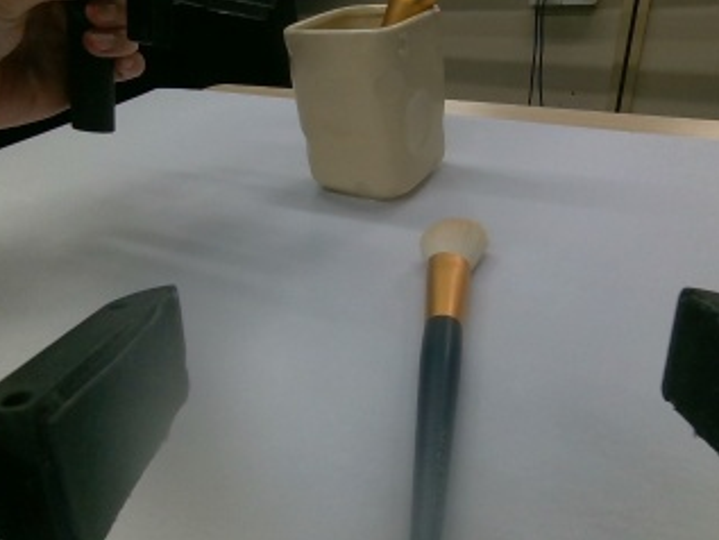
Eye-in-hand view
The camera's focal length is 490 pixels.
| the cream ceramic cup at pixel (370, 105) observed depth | 29.2 centimetres |
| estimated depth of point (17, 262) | 33.4 centimetres |
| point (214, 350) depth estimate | 23.7 centimetres |
